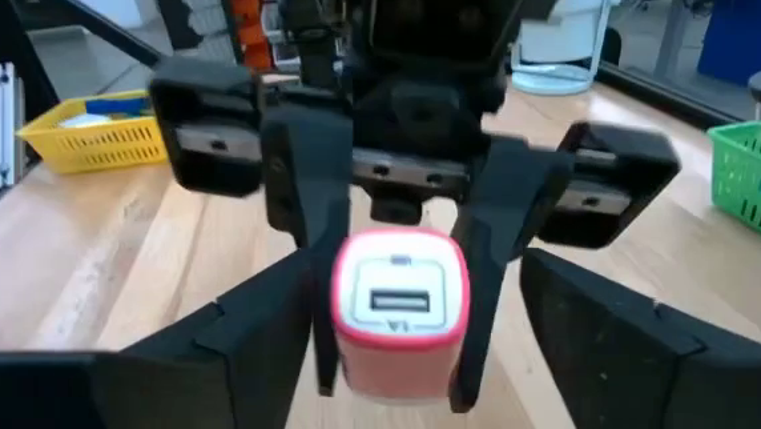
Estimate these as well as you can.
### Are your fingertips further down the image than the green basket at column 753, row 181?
yes

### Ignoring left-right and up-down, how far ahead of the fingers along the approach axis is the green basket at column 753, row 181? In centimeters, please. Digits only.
17.1

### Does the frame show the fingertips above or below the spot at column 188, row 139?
below

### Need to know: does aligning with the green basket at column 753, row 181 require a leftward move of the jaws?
no

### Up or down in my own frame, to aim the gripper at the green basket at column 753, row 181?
down

